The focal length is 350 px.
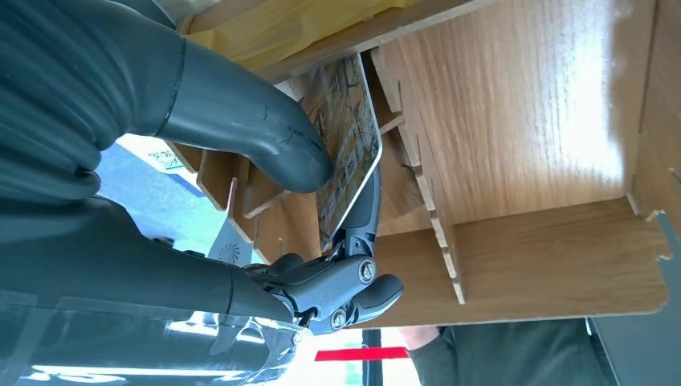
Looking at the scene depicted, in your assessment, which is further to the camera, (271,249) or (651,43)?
(271,249)

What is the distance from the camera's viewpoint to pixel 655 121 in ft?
0.51

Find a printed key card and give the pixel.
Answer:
(349,137)

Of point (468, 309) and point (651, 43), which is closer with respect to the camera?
point (651, 43)

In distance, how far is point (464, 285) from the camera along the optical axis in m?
0.22

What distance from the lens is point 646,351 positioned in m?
0.24

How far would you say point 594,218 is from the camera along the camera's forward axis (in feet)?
0.70

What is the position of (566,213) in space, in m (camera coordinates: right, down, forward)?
(0.146, 0.010, 0.221)

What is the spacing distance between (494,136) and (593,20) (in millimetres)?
65

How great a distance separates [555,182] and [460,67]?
9.7 centimetres

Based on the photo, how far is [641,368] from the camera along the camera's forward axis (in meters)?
0.24

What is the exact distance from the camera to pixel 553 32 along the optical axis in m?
0.15

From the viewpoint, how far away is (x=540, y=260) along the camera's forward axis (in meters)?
0.21

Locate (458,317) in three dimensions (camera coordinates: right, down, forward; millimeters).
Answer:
(72, 73, 210)

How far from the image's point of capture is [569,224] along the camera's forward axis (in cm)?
21.7

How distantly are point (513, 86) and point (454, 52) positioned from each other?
0.04 metres

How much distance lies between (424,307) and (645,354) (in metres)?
0.17
